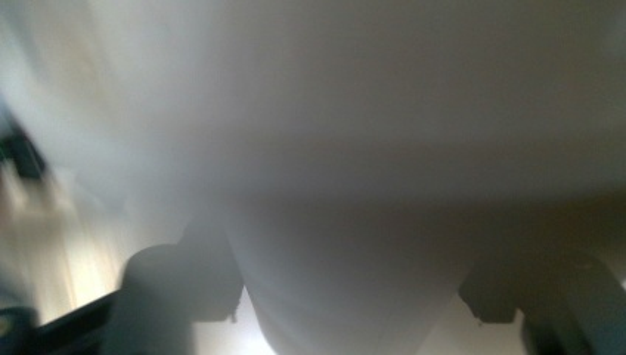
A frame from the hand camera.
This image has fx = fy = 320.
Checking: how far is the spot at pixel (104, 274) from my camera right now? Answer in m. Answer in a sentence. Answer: Looking through the camera, the spot at pixel (104, 274) is about 0.212 meters away.
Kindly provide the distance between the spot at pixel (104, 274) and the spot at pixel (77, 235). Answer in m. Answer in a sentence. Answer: Measured point to point, the spot at pixel (104, 274) and the spot at pixel (77, 235) are 0.049 meters apart.
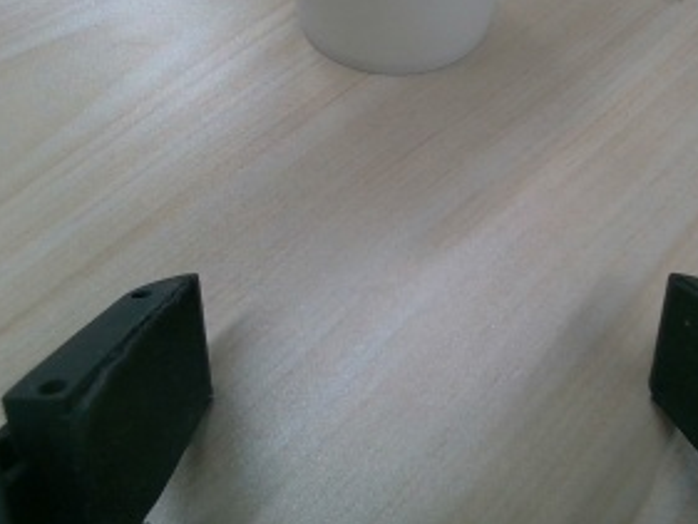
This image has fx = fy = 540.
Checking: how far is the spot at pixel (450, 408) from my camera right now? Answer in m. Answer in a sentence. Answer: Looking through the camera, the spot at pixel (450, 408) is about 0.098 meters away.
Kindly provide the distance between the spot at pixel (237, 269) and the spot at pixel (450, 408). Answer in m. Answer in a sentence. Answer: Measured point to point, the spot at pixel (237, 269) and the spot at pixel (450, 408) are 0.053 meters apart.
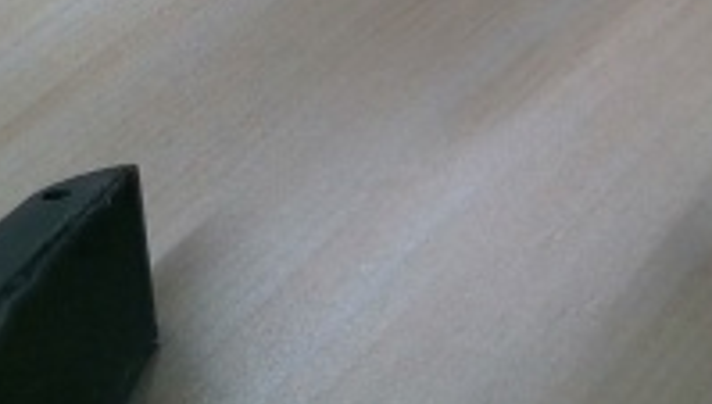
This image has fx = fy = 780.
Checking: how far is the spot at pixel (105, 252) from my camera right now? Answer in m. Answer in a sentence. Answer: Looking through the camera, the spot at pixel (105, 252) is about 0.078 meters away.
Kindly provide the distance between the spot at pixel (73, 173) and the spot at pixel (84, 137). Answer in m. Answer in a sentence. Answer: Measured point to point, the spot at pixel (73, 173) and the spot at pixel (84, 137) are 0.006 meters apart.
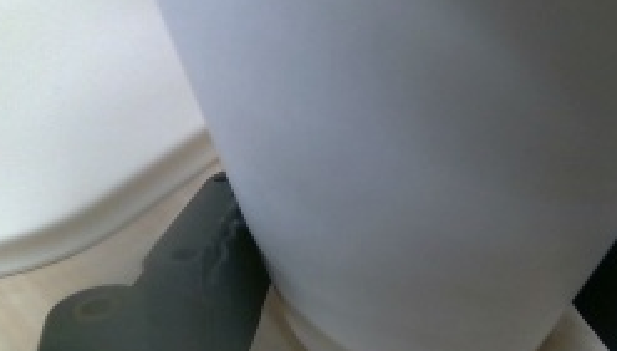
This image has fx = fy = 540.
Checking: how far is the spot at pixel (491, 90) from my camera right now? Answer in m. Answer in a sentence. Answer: Looking through the camera, the spot at pixel (491, 90) is about 0.041 meters away.
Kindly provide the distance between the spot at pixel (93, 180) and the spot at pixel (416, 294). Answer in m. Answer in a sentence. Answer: Measured point to point, the spot at pixel (93, 180) and the spot at pixel (416, 294) are 0.082 meters apart.
